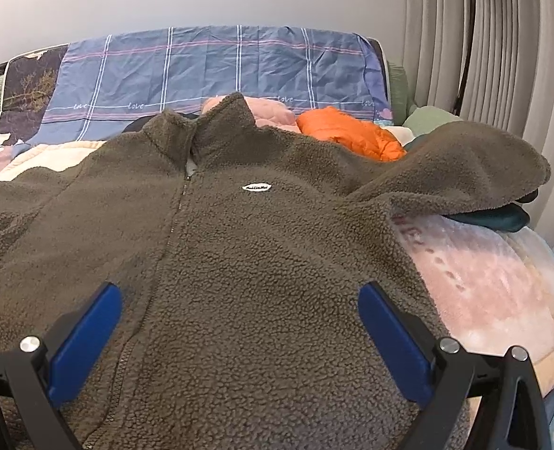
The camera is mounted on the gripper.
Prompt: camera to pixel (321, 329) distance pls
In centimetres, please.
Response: 22.9 centimetres.

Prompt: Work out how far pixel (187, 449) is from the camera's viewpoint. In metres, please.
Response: 0.126 metres.

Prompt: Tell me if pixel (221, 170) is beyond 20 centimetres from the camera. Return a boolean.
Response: True

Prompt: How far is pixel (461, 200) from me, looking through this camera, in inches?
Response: 13.4 inches.

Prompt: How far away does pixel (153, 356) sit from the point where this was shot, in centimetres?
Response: 19.0 centimetres.

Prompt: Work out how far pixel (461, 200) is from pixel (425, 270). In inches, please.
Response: 4.7 inches.

